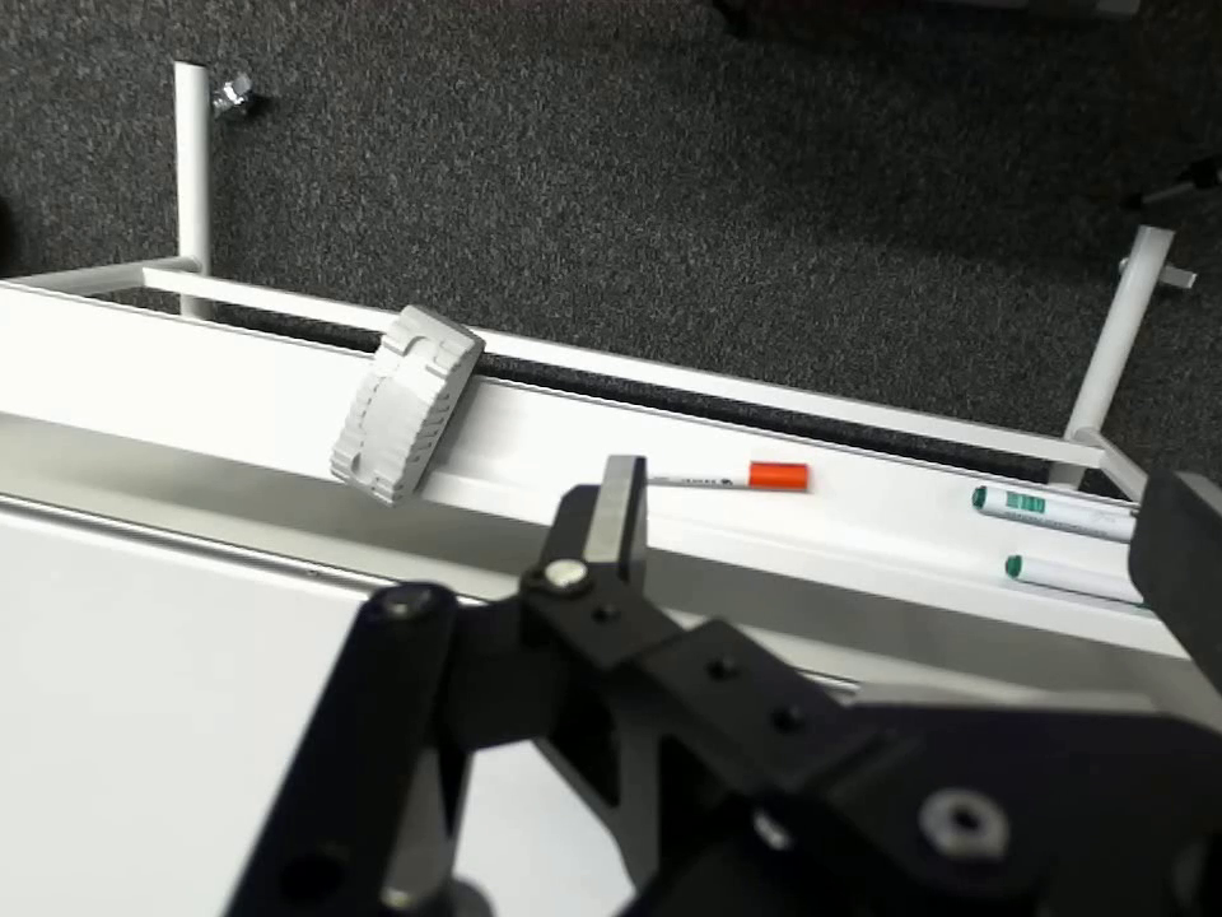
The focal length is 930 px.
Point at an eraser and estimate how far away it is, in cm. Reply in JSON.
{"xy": [405, 401], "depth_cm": 58.2}
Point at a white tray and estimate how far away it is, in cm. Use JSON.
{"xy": [187, 389], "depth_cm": 69.9}
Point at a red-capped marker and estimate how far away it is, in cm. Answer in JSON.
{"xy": [779, 478], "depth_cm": 63.4}
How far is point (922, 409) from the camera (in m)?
1.269
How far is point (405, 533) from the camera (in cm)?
125.2
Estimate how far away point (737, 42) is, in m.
1.167
